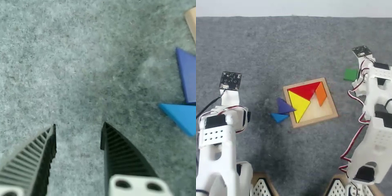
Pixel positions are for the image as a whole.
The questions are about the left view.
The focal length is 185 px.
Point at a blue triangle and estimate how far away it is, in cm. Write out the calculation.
Location: (186, 116)
Edges: (181, 129), (183, 104)
Size in pixels = √((183 - 181)² + (129 - 104)²) = 25 px
True size ≈ 1.7 cm
Distance from the camera = focal length × true size / size in pixels = 185 × 1.7 / 25 = 12.6 cm
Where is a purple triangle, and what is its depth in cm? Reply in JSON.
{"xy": [192, 79], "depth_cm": 13.5}
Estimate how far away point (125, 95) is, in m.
0.146
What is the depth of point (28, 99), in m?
0.154
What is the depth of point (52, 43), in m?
0.154
